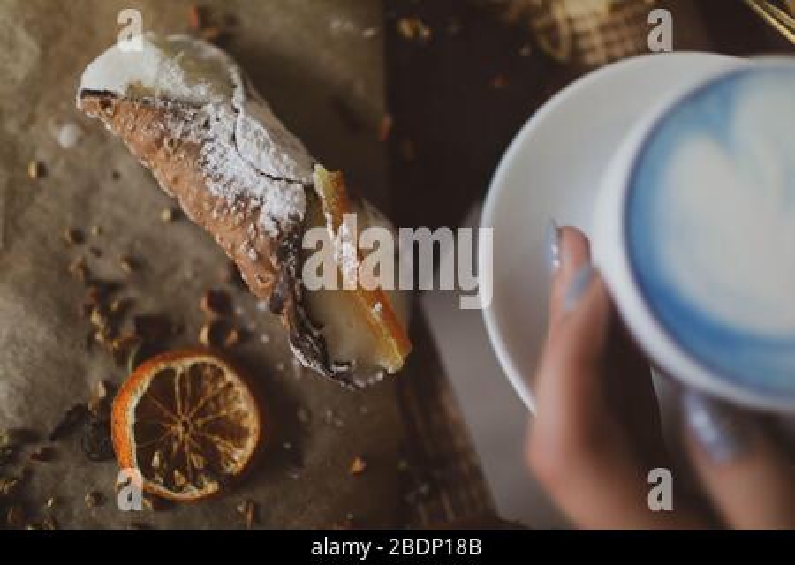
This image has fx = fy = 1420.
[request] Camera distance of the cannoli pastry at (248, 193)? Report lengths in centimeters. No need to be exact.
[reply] 40
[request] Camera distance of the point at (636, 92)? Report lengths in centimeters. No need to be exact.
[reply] 38
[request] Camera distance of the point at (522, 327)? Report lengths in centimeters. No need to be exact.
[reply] 38
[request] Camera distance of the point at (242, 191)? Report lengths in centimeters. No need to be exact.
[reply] 40
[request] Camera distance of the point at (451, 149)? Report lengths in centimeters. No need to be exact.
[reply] 44
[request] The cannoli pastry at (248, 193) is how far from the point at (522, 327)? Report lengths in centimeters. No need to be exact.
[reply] 9
